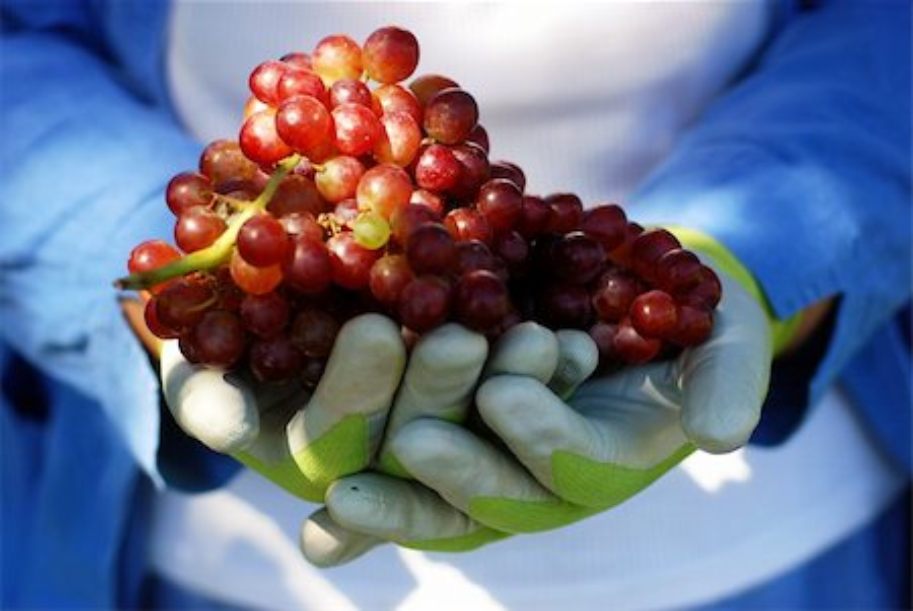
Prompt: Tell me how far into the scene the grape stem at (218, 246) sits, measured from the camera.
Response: 67.2 cm.

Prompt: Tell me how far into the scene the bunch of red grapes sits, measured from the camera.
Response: 67.6 cm.

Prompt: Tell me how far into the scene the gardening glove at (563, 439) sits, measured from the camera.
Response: 68.8 cm.

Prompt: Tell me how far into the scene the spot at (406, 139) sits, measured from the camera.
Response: 69.9 cm.

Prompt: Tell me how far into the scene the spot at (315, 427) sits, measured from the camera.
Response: 70.0 cm.

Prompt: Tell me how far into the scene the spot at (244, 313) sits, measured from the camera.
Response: 67.2 cm.

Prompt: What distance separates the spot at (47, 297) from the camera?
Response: 89.6 cm.

